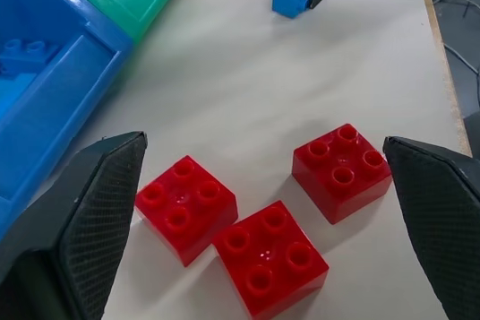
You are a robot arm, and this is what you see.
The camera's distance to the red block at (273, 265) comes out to 12.1 cm.
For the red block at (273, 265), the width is 3.0 cm.
